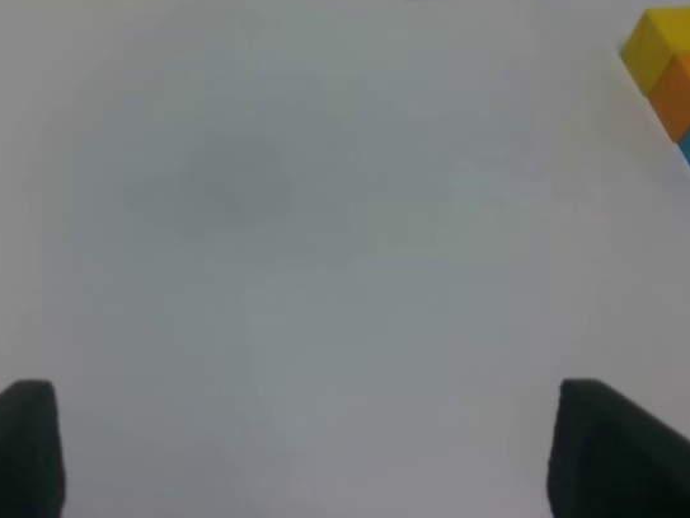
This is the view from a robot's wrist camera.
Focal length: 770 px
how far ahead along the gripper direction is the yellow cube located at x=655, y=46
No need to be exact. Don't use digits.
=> thirty-seven centimetres
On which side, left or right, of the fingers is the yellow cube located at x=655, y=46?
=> right
